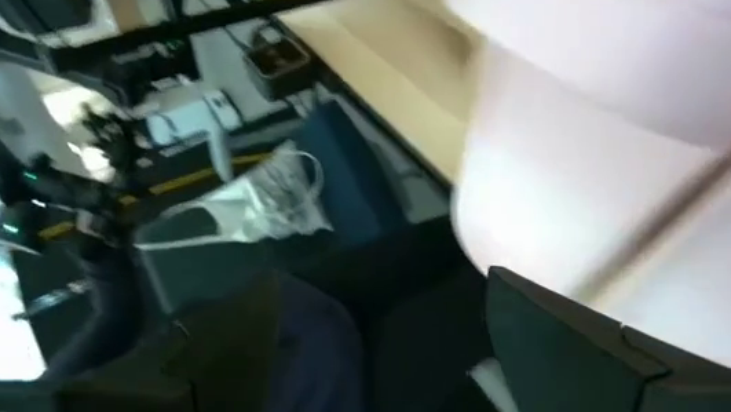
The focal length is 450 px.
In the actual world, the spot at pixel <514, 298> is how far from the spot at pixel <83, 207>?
0.709 metres
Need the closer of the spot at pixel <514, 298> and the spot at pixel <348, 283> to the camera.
the spot at pixel <514, 298>
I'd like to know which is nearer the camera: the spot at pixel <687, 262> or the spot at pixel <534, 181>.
the spot at pixel <687, 262>
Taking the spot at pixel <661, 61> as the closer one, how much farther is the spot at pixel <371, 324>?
0.603 metres
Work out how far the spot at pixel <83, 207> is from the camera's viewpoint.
0.637 metres
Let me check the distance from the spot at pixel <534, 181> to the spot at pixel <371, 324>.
0.551 metres
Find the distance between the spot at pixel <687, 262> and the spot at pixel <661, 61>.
0.086 metres
